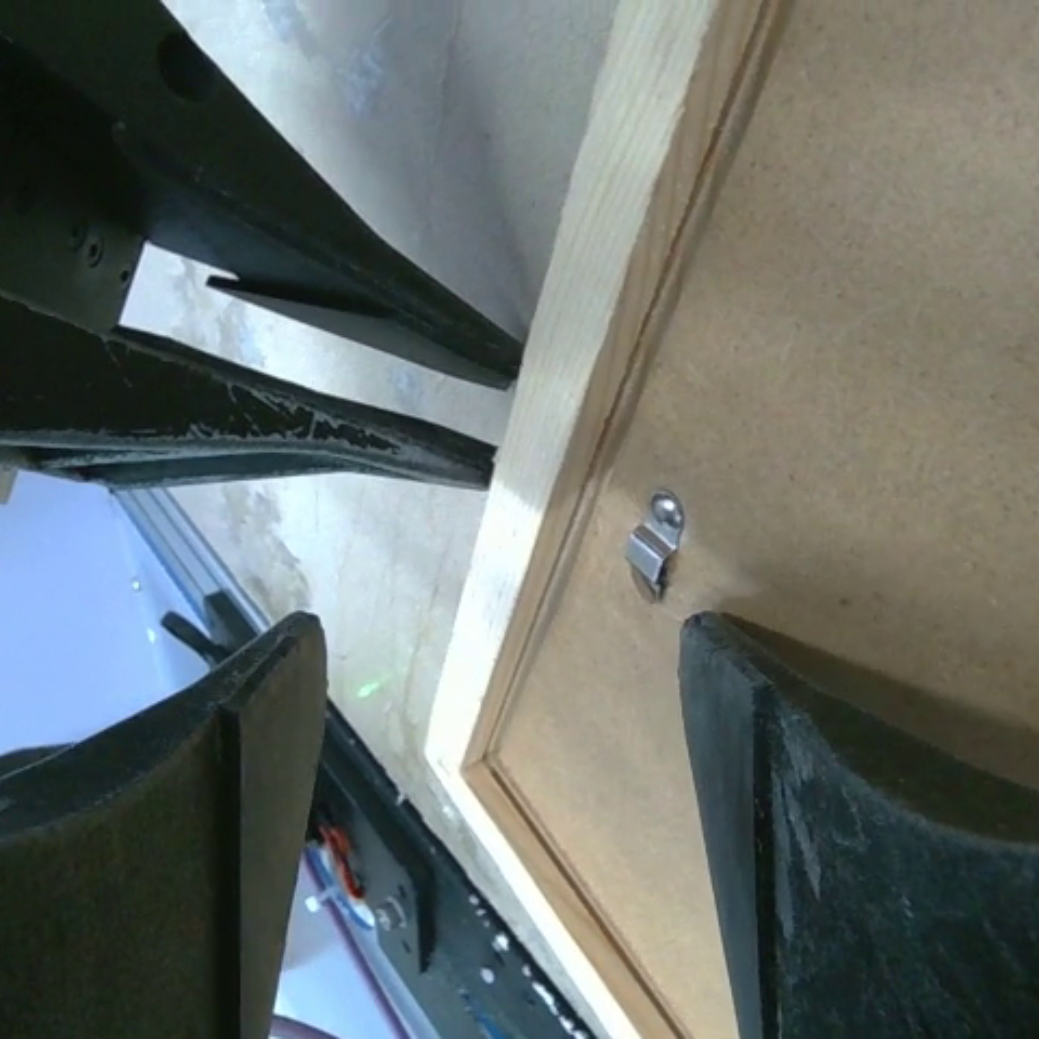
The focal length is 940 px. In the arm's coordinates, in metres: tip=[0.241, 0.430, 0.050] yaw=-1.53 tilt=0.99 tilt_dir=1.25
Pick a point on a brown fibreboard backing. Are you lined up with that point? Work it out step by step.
Brown fibreboard backing: pixel (1020, 427)
Going straight down, the gripper lands at: (640, 570)
Error right in the picture ≈ 0.053 m
Error up in the picture ≈ 0.050 m
Picture right, in the arm's axes = (cos(yaw), sin(yaw)) = (cos(-1.53), sin(-1.53)) = (0.041, -0.999)
Picture up, in the arm's axes = (-sin(yaw), cos(yaw)) = (0.999, 0.041)
Move = error right × picture right + error up × picture up = 0.053 × (0.041, -0.999) + 0.050 × (0.999, 0.041) = (0.052, -0.051) m
Goal = tip + move = (0.241, 0.430) + (0.052, -0.051) = (0.293, 0.379) m
Length of the move = √(0.052² + (-0.051)²) = 0.073 m
Lined up (within 0.02 m)? 0.073 ≥ 0.02, so no
